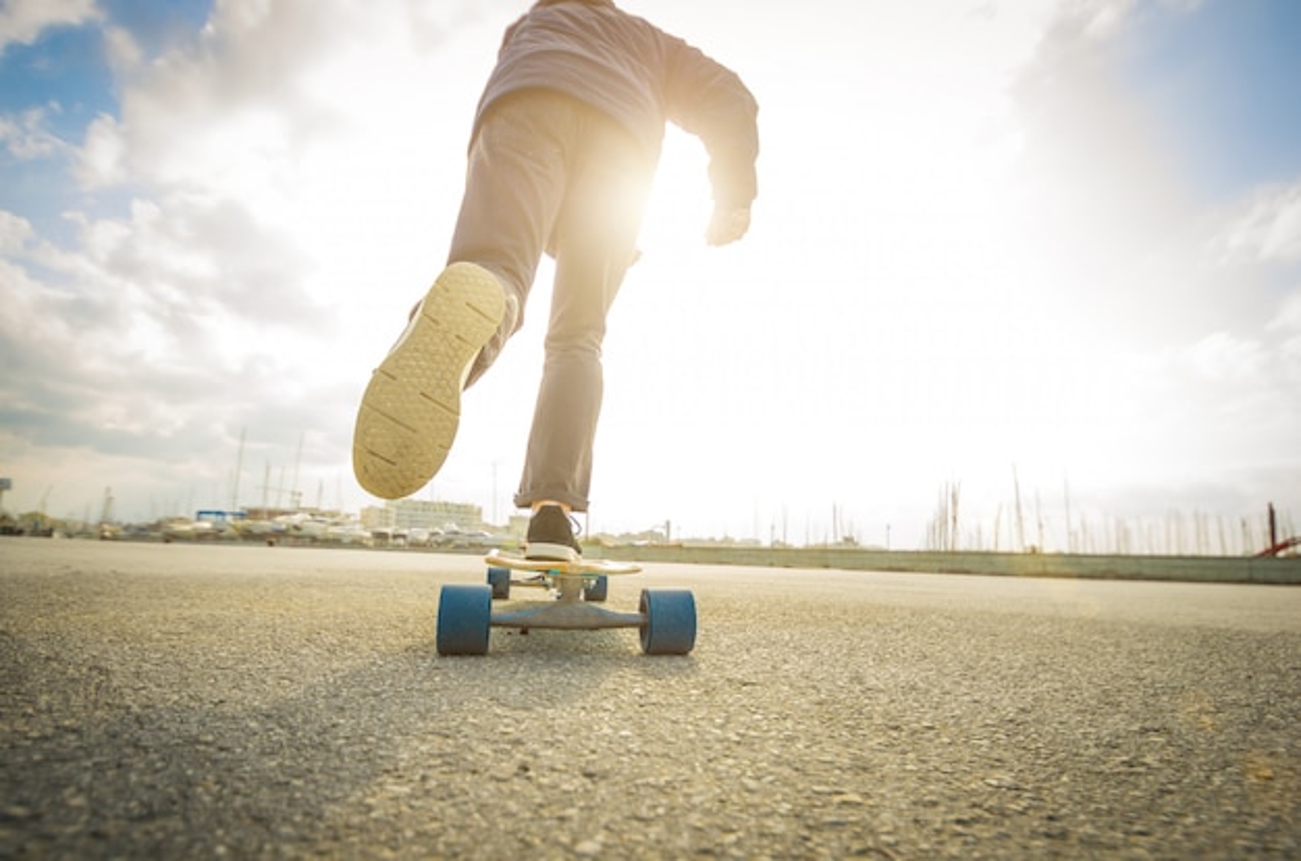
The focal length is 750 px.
Which is closer: the surface at (609, 217), the sneaker at (425, 383)?
sneaker at (425, 383)
Guess how far the skateboard is from the lens. Use centimetres.
80.1
How far from the skateboard at (560, 606) is the sneaker at (425, 383) in centimetres?
27.1
Which one's further back, the surface at (587, 344) or the surface at (659, 612)?
surface at (587, 344)
